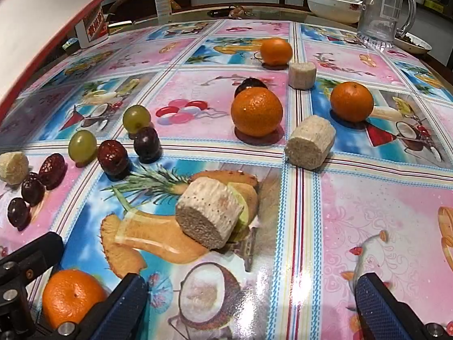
[request] will need to grip the banana chunk at (310, 143), how wide is it
Tell me briefly.
[reply] Approximately 2.5 centimeters.
[request] The bowl at (334, 7) — depth? Tell me briefly.
[reply] Approximately 46.7 centimeters.
[request] If I'm looking through this camera, how far away is the banana chunk at (310, 143)? Tell me briefly.
[reply] 13.8 centimeters from the camera.
[request] Say the depth of the mandarin at (353, 102). Tell me briefly.
[reply] It's about 16.9 centimeters away.
